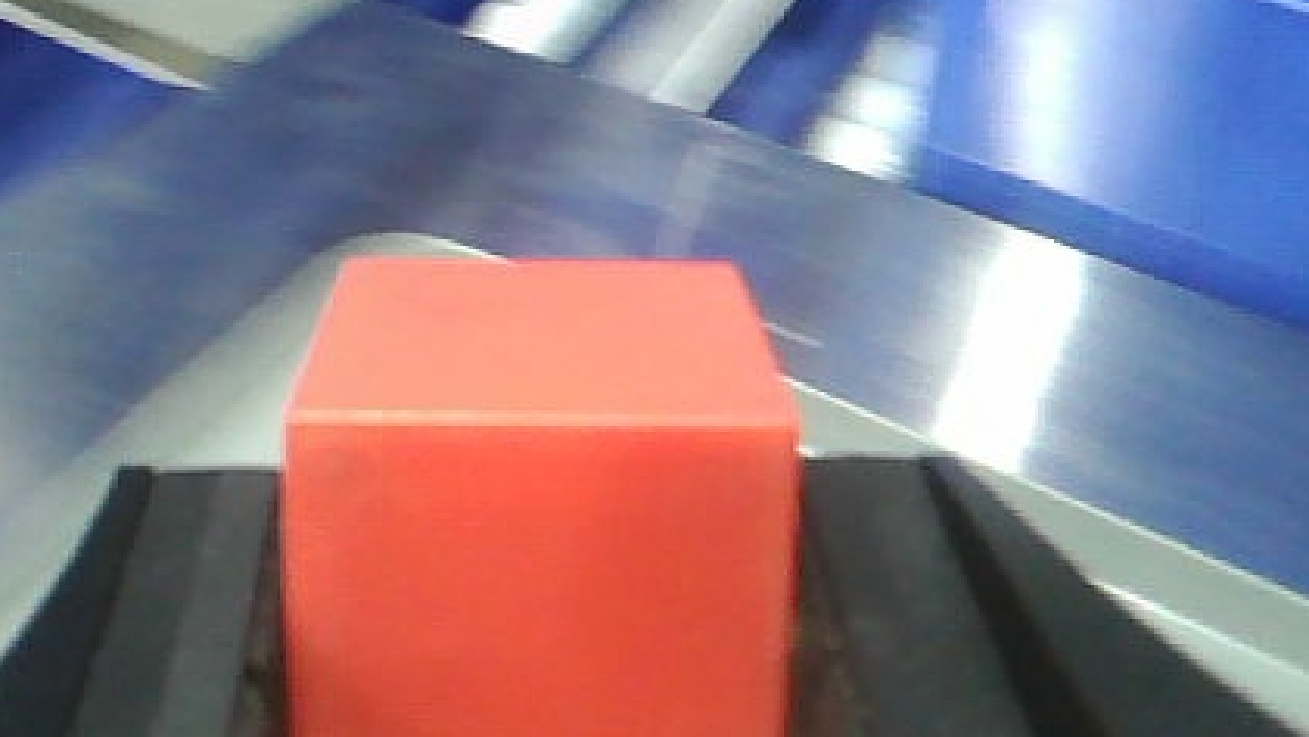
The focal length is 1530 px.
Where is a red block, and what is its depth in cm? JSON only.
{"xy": [542, 480], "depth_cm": 10.0}
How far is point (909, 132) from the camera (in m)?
0.534
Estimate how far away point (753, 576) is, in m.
0.103
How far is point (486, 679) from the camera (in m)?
0.106
